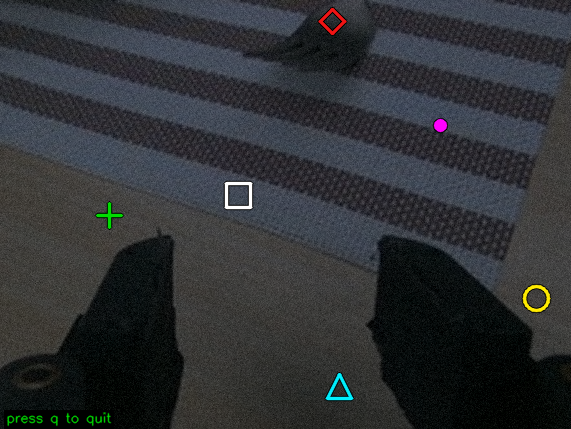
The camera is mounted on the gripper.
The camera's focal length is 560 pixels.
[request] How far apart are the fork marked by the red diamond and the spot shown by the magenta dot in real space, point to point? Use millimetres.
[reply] 52 millimeters
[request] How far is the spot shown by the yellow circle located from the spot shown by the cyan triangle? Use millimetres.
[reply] 52 millimeters
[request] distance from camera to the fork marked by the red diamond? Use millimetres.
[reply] 189 millimeters
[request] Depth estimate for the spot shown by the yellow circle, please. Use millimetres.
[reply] 140 millimeters
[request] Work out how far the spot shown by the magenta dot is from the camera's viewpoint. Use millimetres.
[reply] 168 millimeters
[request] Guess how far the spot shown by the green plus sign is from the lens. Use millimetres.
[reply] 159 millimeters
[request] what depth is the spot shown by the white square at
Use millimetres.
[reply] 160 millimeters
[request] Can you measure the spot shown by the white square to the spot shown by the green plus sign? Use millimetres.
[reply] 38 millimeters
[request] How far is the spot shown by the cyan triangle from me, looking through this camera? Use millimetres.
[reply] 131 millimeters
